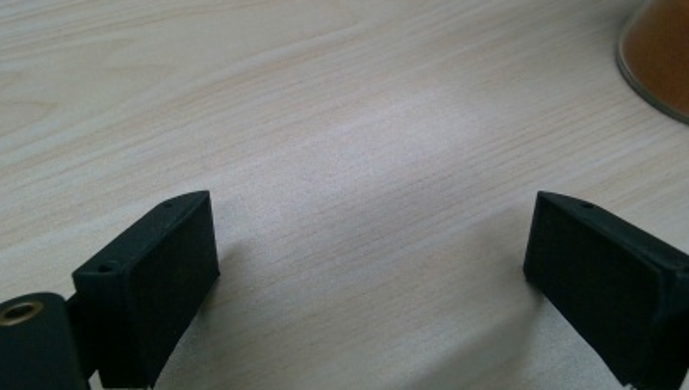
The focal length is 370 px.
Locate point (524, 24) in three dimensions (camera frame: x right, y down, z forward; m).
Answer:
(0.080, -0.076, 0.164)

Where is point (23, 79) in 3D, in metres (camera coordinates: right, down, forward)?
(-0.130, -0.047, 0.146)

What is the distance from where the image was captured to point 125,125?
0.14 m

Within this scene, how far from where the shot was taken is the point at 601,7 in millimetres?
171

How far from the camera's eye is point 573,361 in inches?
3.99

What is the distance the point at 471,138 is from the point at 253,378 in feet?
0.35

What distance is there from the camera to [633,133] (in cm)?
14.0

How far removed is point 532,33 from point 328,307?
0.478ft

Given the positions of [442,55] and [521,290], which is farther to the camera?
[442,55]

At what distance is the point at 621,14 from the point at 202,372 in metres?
0.22

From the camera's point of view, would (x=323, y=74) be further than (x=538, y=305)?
Yes

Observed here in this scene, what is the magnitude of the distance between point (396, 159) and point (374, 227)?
0.03 meters

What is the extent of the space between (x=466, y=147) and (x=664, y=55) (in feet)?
0.26

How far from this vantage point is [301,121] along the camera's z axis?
0.14 meters

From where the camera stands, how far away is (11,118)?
5.38 inches

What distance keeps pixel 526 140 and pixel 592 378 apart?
8.0 cm

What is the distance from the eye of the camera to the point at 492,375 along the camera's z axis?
101mm

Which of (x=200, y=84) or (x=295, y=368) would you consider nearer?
(x=295, y=368)

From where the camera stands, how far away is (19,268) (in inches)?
4.31

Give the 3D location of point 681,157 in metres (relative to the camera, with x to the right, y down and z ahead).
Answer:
(0.122, -0.014, 0.134)

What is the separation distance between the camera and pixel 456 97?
0.15m
